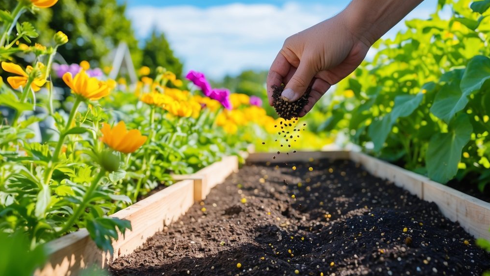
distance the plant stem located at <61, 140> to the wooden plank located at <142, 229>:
27.4 cm
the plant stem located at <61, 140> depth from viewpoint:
69.7 cm
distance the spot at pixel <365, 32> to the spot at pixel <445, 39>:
41.5 cm
